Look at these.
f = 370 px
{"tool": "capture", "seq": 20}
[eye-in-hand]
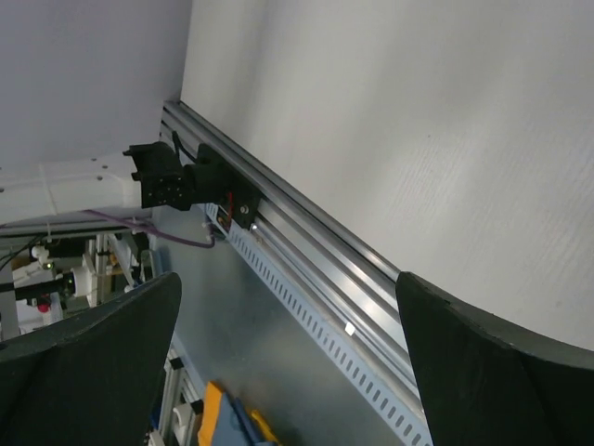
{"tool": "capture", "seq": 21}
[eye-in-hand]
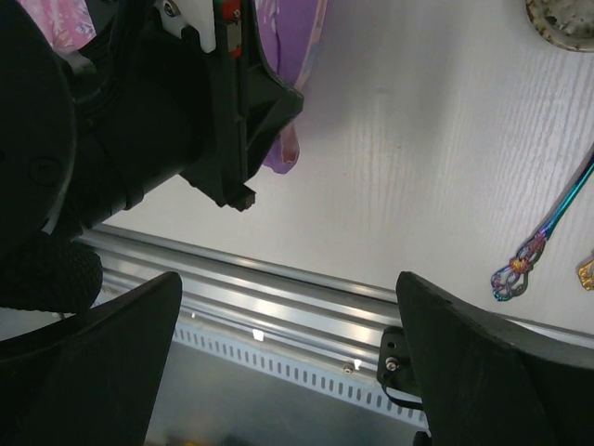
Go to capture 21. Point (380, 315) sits 349 millimetres from the camera.
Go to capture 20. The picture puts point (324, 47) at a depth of 402 millimetres.
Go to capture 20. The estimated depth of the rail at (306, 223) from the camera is 460 millimetres.
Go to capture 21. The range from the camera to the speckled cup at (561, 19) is 213 millimetres.
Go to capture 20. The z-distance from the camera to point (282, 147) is 482 millimetres.
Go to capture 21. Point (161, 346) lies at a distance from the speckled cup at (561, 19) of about 276 millimetres.
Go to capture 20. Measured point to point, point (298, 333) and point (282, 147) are 250 millimetres apart.
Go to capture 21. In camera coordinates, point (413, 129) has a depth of 272 millimetres.
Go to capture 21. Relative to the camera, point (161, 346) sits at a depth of 126 millimetres.
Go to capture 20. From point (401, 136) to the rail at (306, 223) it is 168 millimetres.
